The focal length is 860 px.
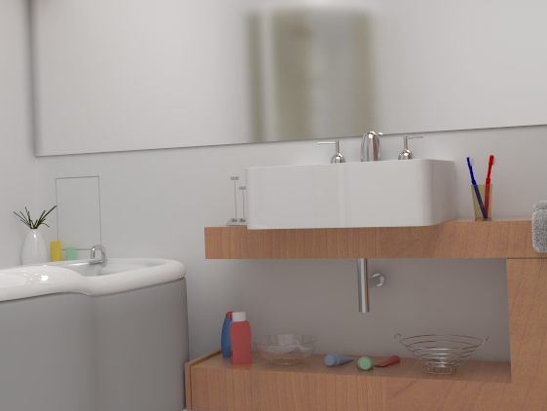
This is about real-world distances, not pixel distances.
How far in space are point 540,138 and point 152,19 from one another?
67.2 inches

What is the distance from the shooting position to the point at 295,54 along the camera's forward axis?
3.53 metres

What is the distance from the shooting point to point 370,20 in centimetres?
341

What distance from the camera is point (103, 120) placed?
386 cm

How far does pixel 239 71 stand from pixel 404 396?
1478 millimetres

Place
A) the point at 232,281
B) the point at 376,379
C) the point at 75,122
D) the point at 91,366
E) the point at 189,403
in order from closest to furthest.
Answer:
1. the point at 91,366
2. the point at 376,379
3. the point at 189,403
4. the point at 232,281
5. the point at 75,122

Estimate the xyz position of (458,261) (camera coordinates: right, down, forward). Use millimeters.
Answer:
(704, 212, 3328)

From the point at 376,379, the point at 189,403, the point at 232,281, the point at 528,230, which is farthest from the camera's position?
the point at 232,281

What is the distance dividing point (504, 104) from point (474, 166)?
25 cm

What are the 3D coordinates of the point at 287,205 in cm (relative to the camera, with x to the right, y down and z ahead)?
(5, 0, 299)

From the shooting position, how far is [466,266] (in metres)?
3.32

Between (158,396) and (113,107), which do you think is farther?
(113,107)

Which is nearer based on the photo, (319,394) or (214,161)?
(319,394)

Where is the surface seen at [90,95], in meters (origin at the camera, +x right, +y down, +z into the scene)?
(-0.84, -0.50, 3.88)

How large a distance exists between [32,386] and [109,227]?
1625 millimetres

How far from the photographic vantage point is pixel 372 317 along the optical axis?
346 cm

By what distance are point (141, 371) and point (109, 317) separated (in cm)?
28

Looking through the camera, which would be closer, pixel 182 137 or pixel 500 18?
pixel 500 18

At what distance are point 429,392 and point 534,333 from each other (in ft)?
1.35

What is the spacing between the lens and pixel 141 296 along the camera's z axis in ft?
10.2

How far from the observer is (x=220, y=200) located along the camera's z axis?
3.68 m

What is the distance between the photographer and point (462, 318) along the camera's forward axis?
3331mm

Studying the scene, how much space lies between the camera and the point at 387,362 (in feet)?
10.7
